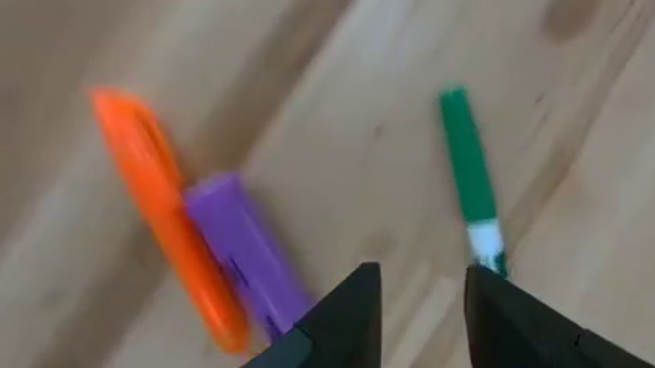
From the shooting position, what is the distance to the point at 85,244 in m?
0.159

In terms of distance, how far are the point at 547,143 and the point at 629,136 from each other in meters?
0.036

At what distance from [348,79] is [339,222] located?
4.8 centimetres

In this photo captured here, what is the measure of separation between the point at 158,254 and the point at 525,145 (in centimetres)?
13.1

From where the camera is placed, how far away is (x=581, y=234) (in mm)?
178

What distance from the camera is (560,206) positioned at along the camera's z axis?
0.579 ft

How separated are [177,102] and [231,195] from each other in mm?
36

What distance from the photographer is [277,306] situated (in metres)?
0.150

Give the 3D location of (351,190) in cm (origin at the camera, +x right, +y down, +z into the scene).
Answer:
(0.9, 0.2, 16.8)

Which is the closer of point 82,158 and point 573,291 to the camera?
point 82,158

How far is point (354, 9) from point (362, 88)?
0.026 metres

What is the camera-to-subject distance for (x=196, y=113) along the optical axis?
161 mm

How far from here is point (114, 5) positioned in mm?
158

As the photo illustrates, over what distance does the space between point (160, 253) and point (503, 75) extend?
0.131 metres

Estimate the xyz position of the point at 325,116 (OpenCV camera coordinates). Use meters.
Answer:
(0.000, -0.022, 0.166)

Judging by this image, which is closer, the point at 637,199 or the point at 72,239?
the point at 72,239

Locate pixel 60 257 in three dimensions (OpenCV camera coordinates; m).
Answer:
(-0.081, 0.023, 0.158)

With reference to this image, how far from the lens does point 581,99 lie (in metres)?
0.176

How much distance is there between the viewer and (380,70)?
0.167 m

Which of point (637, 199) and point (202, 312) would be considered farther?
point (637, 199)

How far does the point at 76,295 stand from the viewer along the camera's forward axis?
0.523 ft
